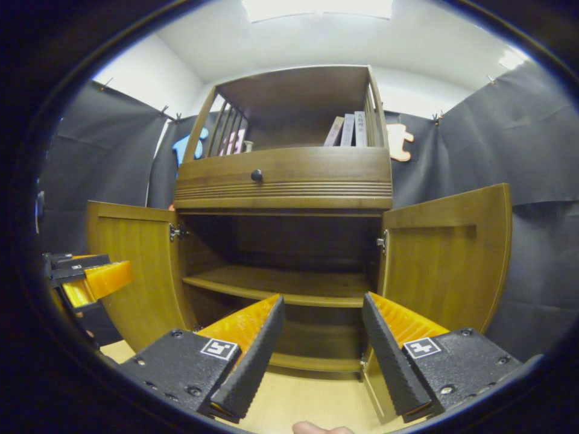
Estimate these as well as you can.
Between the spot at pixel column 389, row 210 and the spot at pixel column 235, row 158, the one that lies farther from the camera is the spot at pixel column 235, row 158.
The camera depth at the spot at pixel column 266, row 296 is 42 cm.
In camera coordinates, the spot at pixel column 262, row 283 has a depth of 51 cm.
The depth of the spot at pixel column 232, row 125 exceeds that of the spot at pixel column 311, row 268 by 11 cm.
The camera is separated from the spot at pixel column 415, row 261 by 22 cm.
